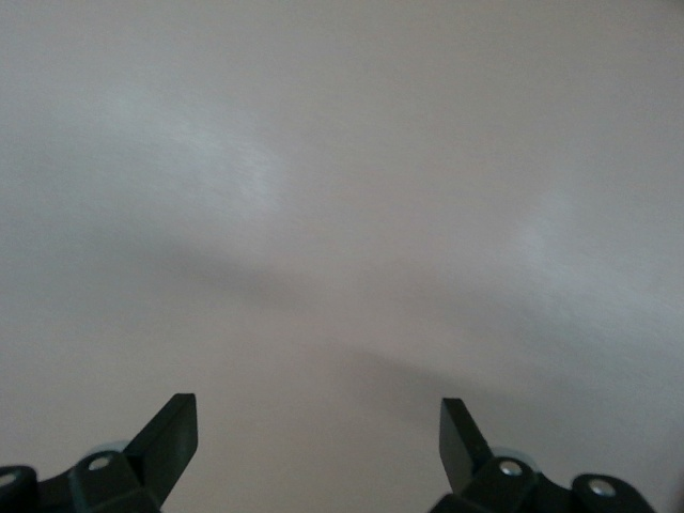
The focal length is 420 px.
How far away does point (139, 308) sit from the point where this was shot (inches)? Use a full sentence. The camera sees point (139, 308) at a depth of 13.0 inches.
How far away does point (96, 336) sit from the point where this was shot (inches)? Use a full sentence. The camera sees point (96, 336) at a depth of 13.2 inches.
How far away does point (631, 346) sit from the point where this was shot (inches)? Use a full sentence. The camera sees point (631, 346) at a depth of 12.3 inches.
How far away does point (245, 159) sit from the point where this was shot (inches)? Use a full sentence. The camera sees point (245, 159) at a depth of 12.5 inches.
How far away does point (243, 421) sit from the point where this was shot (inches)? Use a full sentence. The camera sees point (243, 421) at a depth of 13.2 inches.
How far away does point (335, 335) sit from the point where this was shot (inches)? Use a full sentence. The camera sees point (335, 335) at a depth of 12.8 inches.
